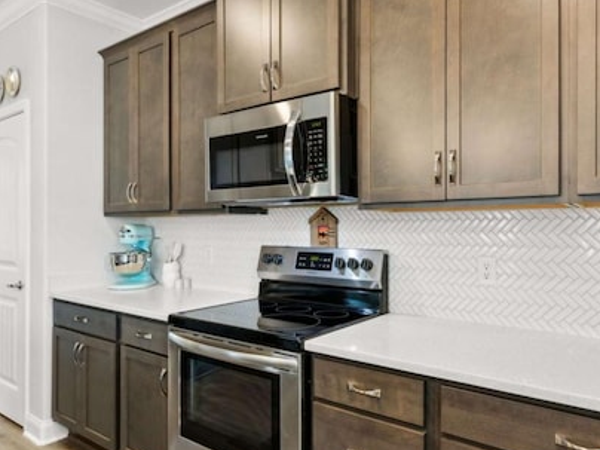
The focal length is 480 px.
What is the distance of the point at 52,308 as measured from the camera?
300 cm

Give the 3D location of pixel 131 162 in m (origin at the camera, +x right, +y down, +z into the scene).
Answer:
(-1.04, -0.39, 3.05)

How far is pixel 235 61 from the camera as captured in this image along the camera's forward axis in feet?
7.50

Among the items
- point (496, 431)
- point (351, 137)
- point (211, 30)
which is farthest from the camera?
point (211, 30)

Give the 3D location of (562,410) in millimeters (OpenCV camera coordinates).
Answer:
(656, 464, 1176)

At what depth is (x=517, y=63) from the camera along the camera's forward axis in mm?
1525

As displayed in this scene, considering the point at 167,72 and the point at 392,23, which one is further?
the point at 167,72

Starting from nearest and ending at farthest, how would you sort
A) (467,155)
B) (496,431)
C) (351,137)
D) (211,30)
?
(496,431)
(467,155)
(351,137)
(211,30)

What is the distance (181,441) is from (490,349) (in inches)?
54.0

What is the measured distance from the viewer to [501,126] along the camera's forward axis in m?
1.57

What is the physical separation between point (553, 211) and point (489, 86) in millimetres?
537

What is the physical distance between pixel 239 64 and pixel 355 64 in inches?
24.3

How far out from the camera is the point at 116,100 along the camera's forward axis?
3165 mm

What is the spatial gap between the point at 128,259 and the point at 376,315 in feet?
5.56

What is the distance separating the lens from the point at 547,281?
176 cm

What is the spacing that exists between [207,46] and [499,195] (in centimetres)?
175

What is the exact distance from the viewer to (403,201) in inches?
71.0

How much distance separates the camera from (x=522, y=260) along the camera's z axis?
182 cm

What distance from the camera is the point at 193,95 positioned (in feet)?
8.73

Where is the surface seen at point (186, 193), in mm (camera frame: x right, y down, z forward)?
(-620, -173, 2700)

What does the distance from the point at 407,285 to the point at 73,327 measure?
6.26 ft

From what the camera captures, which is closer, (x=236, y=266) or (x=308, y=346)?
(x=308, y=346)

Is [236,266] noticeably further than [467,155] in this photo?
Yes
